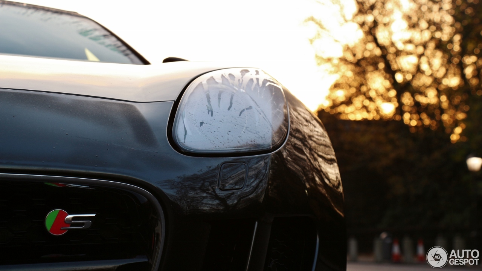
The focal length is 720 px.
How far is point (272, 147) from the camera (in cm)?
188.3
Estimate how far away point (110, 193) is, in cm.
177.9
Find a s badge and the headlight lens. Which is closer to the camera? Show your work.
S badge: at (66, 222), depth: about 174.0 cm
Headlight lens: at (231, 113), depth: about 195.8 cm
Comparison: 174.0 < 195.8
Closer: s badge
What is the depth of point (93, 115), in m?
1.833
